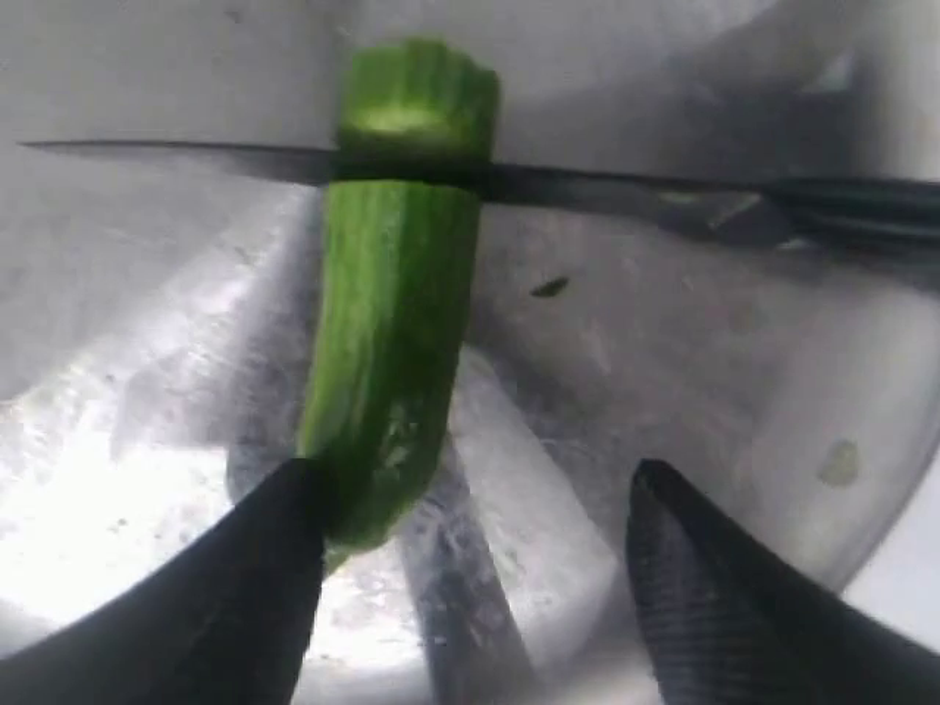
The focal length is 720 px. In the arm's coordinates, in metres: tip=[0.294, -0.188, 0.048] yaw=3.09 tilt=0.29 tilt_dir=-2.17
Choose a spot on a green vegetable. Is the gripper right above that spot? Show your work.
Green vegetable: pixel (419, 102)
Going straight down, the gripper lands at: (457, 468)
Gap right in the picture ≈ -0.009 m
Gap up in the picture ≈ 0.066 m
Picture right, in the arm's axes = (cos(yaw), sin(yaw)) = (cos(3.09), sin(3.09)) = (-0.999, 0.052)
Picture up, in the arm's axes = (-sin(yaw), cos(yaw)) = (-0.052, -0.999)
Move = gap right · picture right + gap up · picture up = -0.009 · (-0.999, 0.052) + 0.066 · (-0.052, -0.999) = (0.006, -0.066) m
New position = tip + move = (0.294, -0.188) + (0.006, -0.066) = (0.300, -0.254) m
Length of the move = √(0.006² + (-0.066)²) = 0.066 m
Lined up (within 0.02 m)? 0.066 ≥ 0.02, so no
